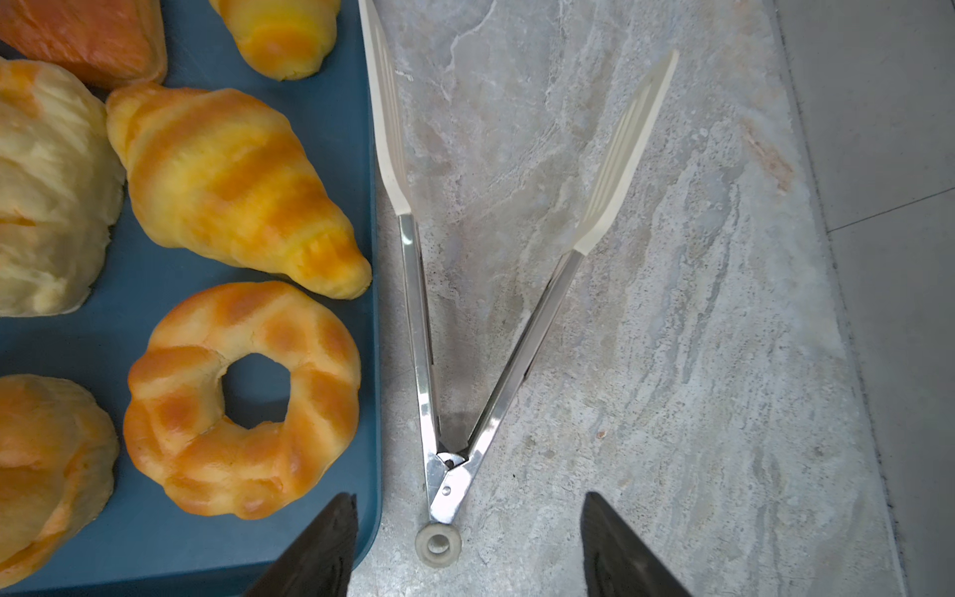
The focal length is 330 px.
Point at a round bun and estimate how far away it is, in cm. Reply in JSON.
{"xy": [224, 467], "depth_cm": 15.4}
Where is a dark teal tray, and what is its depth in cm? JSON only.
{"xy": [147, 550], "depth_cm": 17.1}
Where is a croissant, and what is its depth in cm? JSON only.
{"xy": [227, 191], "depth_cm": 14.8}
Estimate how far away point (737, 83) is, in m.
0.237
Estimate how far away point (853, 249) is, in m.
0.268
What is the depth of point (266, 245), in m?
0.158
